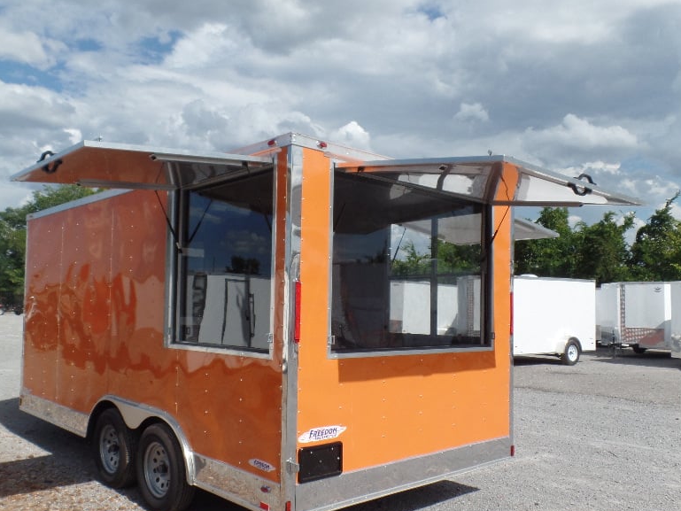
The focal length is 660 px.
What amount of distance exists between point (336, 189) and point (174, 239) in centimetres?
138

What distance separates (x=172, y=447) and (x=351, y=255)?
1936 millimetres

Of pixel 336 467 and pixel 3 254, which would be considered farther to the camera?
pixel 3 254

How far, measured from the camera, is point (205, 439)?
4520 mm

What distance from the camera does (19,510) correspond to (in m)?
4.92

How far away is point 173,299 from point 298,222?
140 centimetres

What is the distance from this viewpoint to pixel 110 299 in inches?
228

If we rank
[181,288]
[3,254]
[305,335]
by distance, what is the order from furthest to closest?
[3,254] > [181,288] > [305,335]

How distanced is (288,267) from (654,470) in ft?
16.1

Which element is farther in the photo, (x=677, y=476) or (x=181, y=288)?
(x=677, y=476)

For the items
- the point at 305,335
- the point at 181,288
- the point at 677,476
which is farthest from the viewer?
the point at 677,476

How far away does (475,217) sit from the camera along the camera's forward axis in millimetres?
5466

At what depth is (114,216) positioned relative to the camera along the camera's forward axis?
19.1ft

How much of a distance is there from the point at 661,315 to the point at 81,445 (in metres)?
18.3

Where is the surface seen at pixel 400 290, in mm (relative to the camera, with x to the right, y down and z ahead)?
(480, 279, 5351)

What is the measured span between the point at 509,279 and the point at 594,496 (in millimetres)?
2059

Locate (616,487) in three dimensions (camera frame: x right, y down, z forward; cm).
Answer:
(252, 212, 615)

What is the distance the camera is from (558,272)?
114 feet

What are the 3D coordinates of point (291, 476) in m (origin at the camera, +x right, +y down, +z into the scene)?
(-0.29, 1.33, 3.95)

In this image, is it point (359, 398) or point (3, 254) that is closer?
point (359, 398)

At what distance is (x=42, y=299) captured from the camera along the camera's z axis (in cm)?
721

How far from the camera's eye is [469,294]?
5.43m

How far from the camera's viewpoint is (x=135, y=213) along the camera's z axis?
5.50 m
